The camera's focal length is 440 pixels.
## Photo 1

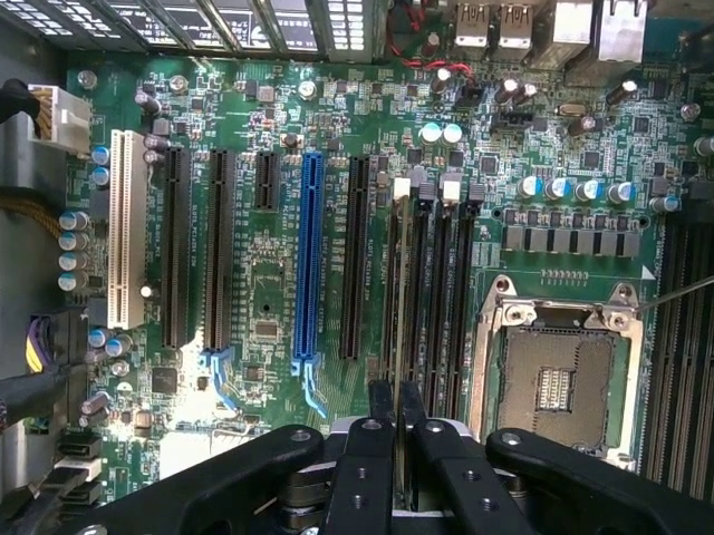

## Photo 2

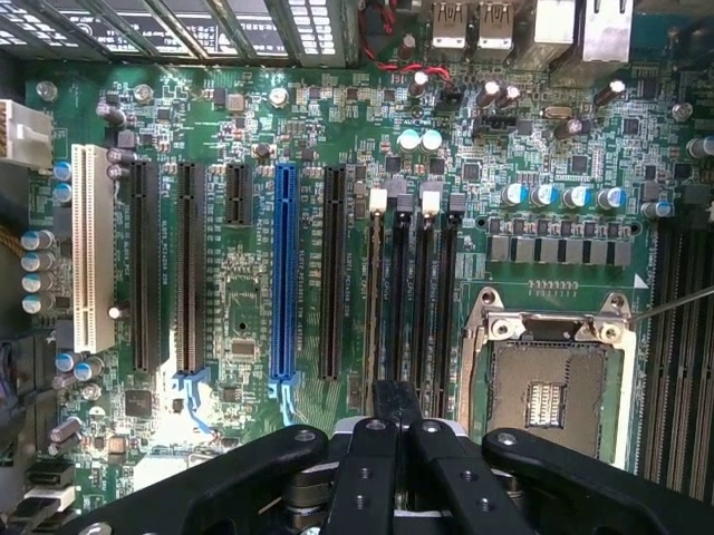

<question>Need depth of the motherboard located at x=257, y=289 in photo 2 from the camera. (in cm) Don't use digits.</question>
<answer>Nineteen centimetres</answer>
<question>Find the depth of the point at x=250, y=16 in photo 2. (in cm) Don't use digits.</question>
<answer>Fifteen centimetres</answer>
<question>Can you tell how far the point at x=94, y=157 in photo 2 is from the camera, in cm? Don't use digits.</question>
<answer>Seventeen centimetres</answer>
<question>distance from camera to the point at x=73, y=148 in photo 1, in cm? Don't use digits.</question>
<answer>Eighteen centimetres</answer>
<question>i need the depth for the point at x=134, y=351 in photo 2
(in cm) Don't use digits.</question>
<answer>Eighteen centimetres</answer>
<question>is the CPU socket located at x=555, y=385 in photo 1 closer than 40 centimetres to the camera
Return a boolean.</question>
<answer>True</answer>
